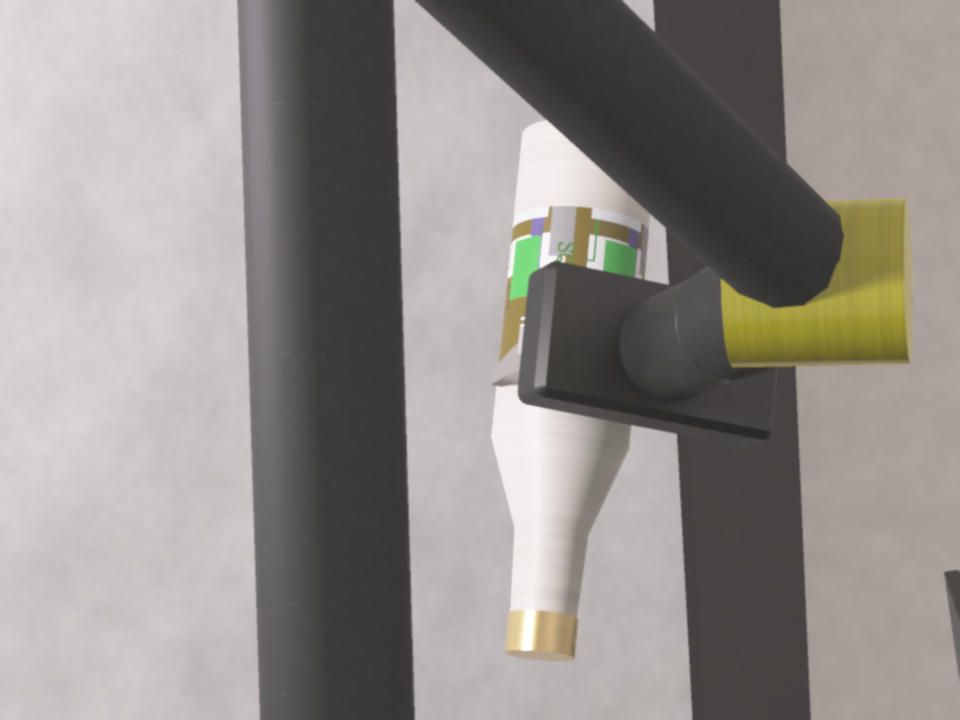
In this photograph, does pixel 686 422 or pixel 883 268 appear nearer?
pixel 883 268

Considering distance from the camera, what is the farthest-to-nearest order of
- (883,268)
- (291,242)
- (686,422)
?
1. (686,422)
2. (883,268)
3. (291,242)

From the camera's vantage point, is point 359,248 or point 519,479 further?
point 519,479

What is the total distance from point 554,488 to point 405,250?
607 mm

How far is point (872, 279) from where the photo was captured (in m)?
0.93

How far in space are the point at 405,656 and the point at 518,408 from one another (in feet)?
1.23

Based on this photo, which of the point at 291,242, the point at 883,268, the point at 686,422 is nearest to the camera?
the point at 291,242

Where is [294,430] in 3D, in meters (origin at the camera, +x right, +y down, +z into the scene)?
(-0.053, 0.020, 0.761)

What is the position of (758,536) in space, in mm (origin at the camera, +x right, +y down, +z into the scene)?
(353, 223, 3400)

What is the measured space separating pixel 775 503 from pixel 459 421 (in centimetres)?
168.9

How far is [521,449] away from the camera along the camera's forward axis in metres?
1.14

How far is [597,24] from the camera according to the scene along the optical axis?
0.84 meters

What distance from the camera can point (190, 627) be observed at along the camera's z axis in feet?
5.49

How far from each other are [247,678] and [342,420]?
967mm

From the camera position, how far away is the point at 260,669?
77.9 cm

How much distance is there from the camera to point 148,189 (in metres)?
1.61

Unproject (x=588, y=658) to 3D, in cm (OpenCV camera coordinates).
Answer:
(7.6, 20.8, 187.0)

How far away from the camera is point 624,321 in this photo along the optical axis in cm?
107.1

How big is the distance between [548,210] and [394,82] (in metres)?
0.39

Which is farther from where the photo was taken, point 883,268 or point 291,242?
point 883,268

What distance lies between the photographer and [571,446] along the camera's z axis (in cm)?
113.5

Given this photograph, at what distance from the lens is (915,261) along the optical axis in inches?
132.63

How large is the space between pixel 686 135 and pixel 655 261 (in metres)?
0.98
